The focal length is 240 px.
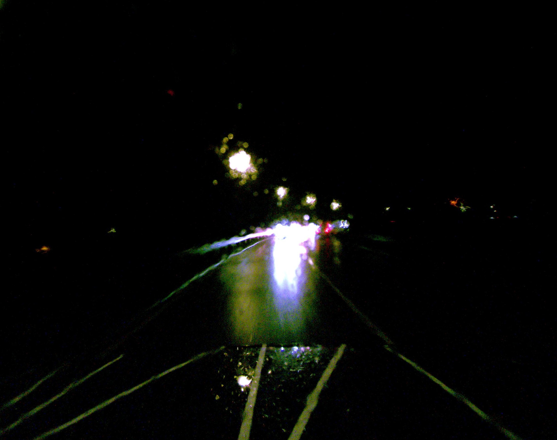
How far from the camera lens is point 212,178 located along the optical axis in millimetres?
19340

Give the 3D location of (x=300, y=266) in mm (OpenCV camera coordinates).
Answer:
(899, 1875, 9535)

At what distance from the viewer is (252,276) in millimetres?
7759

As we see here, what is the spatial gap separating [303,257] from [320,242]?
1567 cm

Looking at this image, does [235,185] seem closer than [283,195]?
Yes

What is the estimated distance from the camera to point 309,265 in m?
9.73

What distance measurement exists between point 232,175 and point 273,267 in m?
11.2

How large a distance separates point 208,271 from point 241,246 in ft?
31.3

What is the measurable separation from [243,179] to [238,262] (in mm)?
12114

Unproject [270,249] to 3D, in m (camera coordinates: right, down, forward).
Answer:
(-0.53, 2.03, 16.17)

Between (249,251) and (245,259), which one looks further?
(249,251)

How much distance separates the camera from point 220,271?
8.71 metres

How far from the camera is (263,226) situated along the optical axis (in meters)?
56.3

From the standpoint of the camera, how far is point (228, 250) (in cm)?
1529

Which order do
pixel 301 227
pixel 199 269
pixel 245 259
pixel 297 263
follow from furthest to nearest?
pixel 301 227 > pixel 245 259 > pixel 297 263 > pixel 199 269

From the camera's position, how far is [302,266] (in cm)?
961

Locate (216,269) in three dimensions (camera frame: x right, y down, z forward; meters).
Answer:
(-2.42, 1.90, 8.98)

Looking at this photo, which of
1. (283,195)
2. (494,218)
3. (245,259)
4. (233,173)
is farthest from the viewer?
(283,195)

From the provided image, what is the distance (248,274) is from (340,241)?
52.5 ft

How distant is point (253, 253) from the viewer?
14.0m

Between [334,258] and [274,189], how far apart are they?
3364cm

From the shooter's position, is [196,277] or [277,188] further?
[277,188]

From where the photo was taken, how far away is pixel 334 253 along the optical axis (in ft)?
44.2
